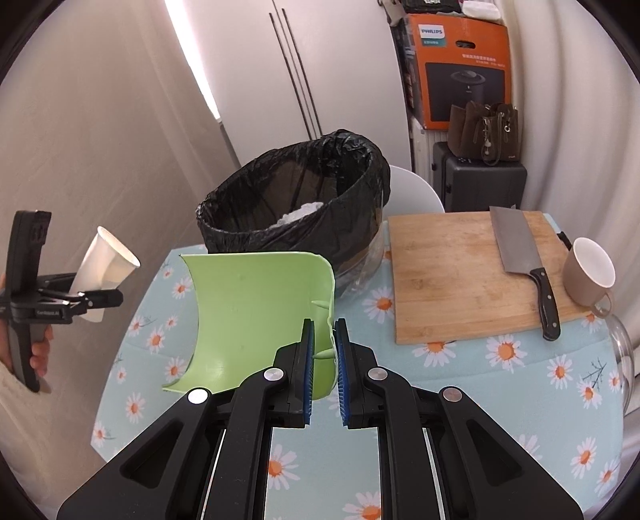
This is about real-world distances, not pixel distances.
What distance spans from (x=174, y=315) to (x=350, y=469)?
434 mm

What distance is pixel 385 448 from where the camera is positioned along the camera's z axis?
0.048 m

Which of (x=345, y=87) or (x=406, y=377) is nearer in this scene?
(x=406, y=377)

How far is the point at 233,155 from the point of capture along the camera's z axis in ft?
4.335

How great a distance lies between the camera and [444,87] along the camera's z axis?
0.689 meters

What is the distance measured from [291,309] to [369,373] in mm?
65

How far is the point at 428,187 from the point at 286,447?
51.6 centimetres

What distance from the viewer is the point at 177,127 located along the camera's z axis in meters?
0.837

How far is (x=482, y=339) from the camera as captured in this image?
10.55 inches

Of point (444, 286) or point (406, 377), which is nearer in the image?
point (406, 377)

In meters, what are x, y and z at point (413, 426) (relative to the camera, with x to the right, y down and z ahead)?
(0.024, 0.042, 0.051)

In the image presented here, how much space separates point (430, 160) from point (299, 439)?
119.9 centimetres

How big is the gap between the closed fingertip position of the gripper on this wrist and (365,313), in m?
0.232

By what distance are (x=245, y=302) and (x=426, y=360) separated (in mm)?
251

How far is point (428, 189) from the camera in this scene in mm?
456

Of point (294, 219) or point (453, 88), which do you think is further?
point (453, 88)

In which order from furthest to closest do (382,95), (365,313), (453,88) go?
1. (382,95)
2. (453,88)
3. (365,313)

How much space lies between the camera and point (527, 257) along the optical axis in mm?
296

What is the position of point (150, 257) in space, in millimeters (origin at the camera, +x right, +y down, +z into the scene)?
(-621, -31, 753)

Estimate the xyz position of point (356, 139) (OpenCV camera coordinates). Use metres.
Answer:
(0.052, -0.177, 0.311)

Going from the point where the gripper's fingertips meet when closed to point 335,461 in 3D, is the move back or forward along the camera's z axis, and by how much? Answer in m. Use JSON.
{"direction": "forward", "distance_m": 0.090}

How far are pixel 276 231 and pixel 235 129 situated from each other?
1304 mm

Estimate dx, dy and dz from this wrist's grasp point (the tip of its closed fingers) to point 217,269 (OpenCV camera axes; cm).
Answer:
(-5.9, -3.5, 0.4)

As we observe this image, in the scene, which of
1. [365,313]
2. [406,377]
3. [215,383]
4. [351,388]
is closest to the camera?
[351,388]

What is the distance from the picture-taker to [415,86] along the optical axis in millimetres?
814

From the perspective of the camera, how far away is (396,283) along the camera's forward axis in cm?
35.0

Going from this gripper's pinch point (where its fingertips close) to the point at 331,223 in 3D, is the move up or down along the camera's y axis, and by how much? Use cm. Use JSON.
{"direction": "up", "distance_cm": 7.8}
